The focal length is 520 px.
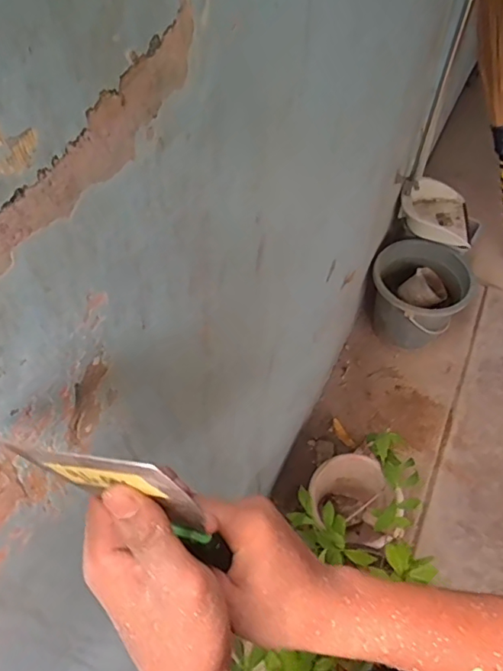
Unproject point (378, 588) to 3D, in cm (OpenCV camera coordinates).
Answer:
(8.7, 17.3, 35.4)

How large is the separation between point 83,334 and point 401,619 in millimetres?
275

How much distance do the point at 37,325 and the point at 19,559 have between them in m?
0.175

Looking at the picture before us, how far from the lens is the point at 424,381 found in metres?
1.780

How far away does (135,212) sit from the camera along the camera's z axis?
1.066 feet

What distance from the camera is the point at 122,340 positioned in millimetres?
369

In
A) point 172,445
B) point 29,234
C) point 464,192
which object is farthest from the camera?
point 464,192

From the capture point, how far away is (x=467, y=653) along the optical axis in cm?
33.9

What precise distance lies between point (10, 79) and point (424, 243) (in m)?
1.735

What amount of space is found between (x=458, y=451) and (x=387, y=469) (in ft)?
2.188

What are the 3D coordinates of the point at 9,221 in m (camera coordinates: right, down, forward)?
(-0.108, -0.051, 0.235)

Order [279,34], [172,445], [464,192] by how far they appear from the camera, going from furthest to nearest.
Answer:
[464,192] > [172,445] > [279,34]

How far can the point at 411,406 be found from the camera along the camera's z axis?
1.708 metres

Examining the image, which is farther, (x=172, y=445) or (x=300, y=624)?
(x=172, y=445)

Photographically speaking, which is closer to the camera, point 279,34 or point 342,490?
point 279,34

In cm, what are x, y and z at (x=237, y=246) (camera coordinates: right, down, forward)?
(-1.3, -8.7, 50.9)

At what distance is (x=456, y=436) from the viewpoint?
5.379ft

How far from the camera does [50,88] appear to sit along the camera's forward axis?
0.744 ft

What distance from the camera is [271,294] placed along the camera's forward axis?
0.684 meters

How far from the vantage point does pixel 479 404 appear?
169.2 cm

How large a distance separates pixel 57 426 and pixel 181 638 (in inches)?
5.86

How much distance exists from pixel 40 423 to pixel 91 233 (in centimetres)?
11.7

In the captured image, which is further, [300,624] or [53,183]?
[300,624]
